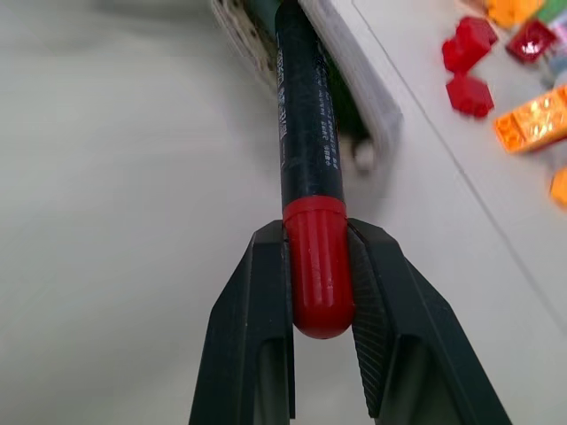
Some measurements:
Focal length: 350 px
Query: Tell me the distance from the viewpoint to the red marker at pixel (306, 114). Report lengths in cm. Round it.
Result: The red marker at pixel (306, 114) sits about 11 centimeters away.
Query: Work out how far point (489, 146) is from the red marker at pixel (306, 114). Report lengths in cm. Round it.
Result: approx 23 centimeters
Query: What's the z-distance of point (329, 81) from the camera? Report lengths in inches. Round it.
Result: It's about 5 inches away.
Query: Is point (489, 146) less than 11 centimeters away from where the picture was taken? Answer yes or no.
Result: No
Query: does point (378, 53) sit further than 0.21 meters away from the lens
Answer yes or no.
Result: Yes
